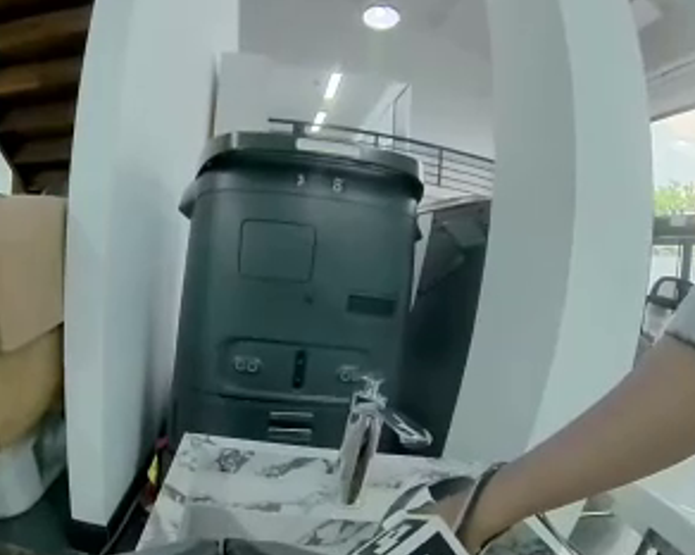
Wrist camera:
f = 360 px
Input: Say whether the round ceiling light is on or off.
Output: The round ceiling light is on.
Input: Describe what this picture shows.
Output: A person's arm reaches in over a marble-patterned surface, with a large dark plastic container and white columns behind it.
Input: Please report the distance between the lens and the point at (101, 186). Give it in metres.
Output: 0.617
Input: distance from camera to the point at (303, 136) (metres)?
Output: 0.752
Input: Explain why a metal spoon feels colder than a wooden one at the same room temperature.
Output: Metal conducts heat away from your hand faster than wood does.
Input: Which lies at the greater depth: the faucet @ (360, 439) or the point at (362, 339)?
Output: point at (362, 339)
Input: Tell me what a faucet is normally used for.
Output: Controlling the flow of water
